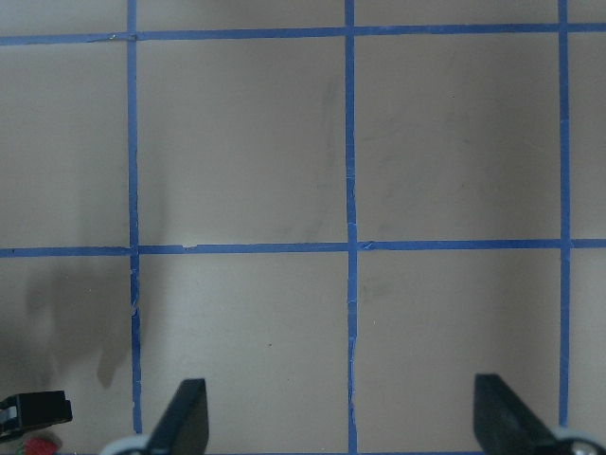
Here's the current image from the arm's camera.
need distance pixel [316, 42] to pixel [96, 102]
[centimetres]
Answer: 25.2
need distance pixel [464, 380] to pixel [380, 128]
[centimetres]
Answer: 29.5
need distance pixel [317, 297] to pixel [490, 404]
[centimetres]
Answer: 35.9
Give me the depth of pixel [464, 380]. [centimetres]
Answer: 48.9
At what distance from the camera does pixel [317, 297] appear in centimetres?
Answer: 48.8
